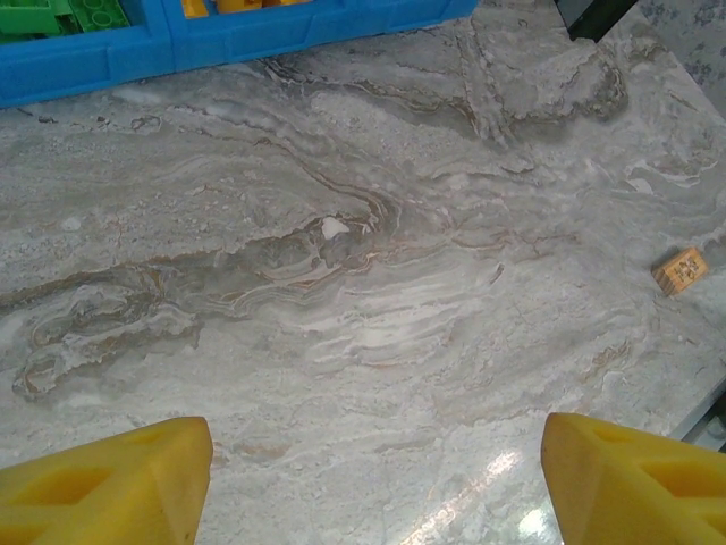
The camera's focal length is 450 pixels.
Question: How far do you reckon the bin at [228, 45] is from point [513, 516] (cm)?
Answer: 40.5 cm

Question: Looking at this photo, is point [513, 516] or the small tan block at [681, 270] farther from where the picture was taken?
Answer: the small tan block at [681, 270]

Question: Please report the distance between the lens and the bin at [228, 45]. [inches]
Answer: 13.0 in

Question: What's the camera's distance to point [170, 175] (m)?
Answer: 0.326 m

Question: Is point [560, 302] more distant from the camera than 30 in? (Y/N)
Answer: N

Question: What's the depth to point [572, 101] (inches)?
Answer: 19.8 in

